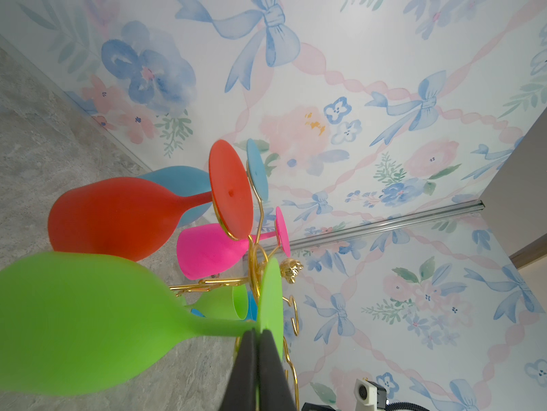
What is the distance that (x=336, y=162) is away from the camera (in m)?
0.668

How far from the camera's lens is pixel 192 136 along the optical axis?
0.516 meters

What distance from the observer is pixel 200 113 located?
1.555 feet

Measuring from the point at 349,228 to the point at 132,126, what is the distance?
2.819 feet

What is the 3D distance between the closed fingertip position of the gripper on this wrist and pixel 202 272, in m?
0.287

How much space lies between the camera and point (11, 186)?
0.892ft

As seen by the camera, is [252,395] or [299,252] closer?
[252,395]

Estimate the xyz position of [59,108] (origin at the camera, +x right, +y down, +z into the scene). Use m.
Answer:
(-0.356, -0.150, 0.360)

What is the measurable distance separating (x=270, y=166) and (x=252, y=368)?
1.932ft

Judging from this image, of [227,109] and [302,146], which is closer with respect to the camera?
[227,109]

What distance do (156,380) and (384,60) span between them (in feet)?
2.351

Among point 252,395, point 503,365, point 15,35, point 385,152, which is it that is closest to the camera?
point 252,395

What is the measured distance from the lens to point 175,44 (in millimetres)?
369

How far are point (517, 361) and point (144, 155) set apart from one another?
3.783ft

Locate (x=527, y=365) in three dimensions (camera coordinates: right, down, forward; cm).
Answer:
(71.3, 42.3, 69.5)

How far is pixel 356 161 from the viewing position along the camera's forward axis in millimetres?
677

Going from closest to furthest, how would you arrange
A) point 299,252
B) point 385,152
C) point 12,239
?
1. point 12,239
2. point 385,152
3. point 299,252

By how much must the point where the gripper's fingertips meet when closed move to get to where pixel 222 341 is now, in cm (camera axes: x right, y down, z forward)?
(-15.2, 33.7, 59.3)

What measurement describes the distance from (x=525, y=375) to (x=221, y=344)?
862mm

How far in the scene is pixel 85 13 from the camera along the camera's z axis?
0.317m

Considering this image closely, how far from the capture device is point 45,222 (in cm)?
30.0

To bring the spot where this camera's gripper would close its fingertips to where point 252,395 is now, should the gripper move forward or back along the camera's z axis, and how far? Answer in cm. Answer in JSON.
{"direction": "back", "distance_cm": 3.1}

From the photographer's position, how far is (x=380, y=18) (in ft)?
1.303

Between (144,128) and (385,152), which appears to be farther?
(385,152)

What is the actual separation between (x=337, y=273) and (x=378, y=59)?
728 mm

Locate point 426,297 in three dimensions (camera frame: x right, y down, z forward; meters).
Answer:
(0.531, 0.302, 0.840)

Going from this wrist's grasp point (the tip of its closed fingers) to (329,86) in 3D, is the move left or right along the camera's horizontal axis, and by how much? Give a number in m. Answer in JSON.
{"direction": "right", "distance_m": 0.118}
